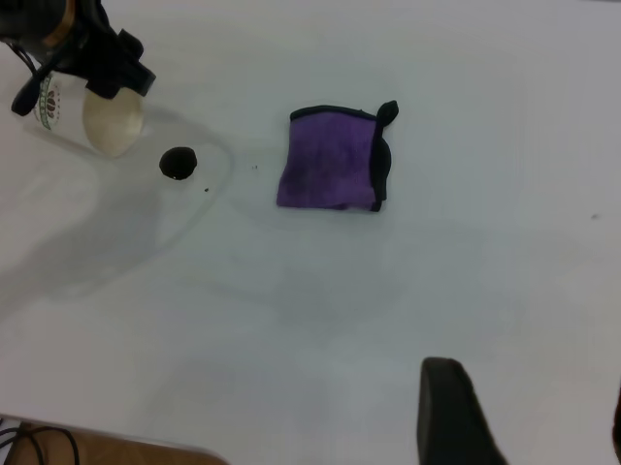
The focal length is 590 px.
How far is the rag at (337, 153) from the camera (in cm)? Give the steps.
Real span ≈ 10.4 cm
Edge pixels: (288, 152), (391, 156)
Span in pixels = √((391 - 288)² + (156 - 152)²) = 103 px
Depth = focal length × real span / span in pixels = 590 × 10.4 / 103 = 59.6 cm
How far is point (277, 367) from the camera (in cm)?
49.3
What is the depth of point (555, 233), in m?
0.545
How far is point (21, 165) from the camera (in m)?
0.619
